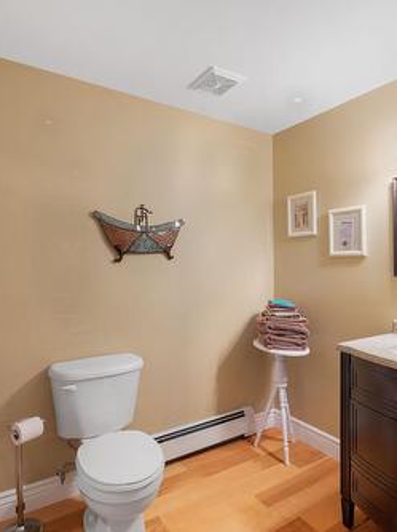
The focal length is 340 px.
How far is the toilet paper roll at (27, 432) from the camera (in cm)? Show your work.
Endpoints: (10, 437), (44, 423)
Physical size: about 16.4 cm
Apparent size = sqrt((44 - 10)^2 + (437 - 423)^2) = 37 px
Distance = focal length * physical size / apparent size = 340 * 16.4 / 37 = 150.7 cm
